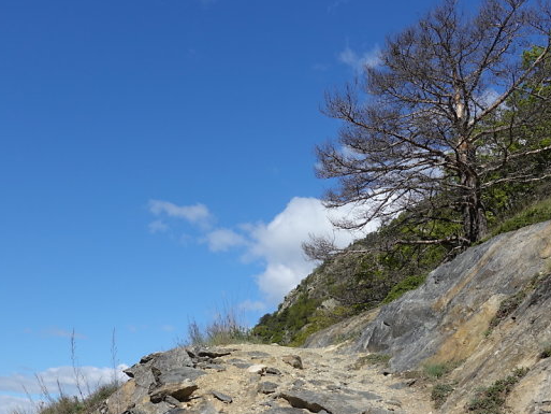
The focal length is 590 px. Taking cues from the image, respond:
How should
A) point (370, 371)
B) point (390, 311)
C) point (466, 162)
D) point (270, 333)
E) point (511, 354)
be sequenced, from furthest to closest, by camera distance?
1. point (270, 333)
2. point (466, 162)
3. point (390, 311)
4. point (370, 371)
5. point (511, 354)

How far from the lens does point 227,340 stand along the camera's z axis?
1616 centimetres

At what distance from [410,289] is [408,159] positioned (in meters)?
4.29

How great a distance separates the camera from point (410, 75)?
62.4ft

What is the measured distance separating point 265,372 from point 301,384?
2.95 ft

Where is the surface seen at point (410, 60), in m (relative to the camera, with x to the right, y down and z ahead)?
(4.30, -4.60, 19.06)

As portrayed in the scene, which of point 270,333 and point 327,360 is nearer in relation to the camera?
point 327,360

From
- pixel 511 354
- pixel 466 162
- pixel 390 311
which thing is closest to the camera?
pixel 511 354

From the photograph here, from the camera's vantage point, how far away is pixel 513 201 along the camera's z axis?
20.8 m

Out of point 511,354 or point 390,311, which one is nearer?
point 511,354

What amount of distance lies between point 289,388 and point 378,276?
491 inches

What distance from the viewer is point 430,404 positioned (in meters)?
9.55

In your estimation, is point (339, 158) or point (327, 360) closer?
point (327, 360)

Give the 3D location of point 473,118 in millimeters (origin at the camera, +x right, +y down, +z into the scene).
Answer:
(6460, -2839, 19515)

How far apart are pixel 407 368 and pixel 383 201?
8.09m

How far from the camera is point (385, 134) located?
1876 centimetres

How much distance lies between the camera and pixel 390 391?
10.7 m

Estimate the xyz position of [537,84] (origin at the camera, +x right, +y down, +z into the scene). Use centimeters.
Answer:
(852, -394, 1952)

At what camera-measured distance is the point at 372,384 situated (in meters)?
11.3

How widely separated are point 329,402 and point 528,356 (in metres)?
3.16

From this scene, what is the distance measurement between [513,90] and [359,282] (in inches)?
336

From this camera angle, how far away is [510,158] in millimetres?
19295

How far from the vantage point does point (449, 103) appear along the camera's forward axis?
19500mm
